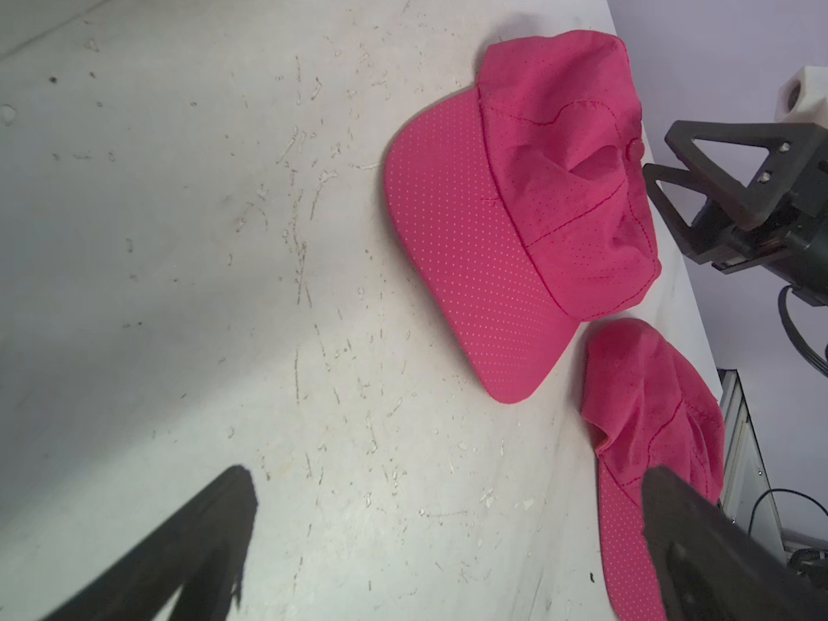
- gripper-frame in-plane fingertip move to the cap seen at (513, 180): 37 millimetres to the right, then 24 millimetres up
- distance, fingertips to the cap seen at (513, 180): 177 millimetres
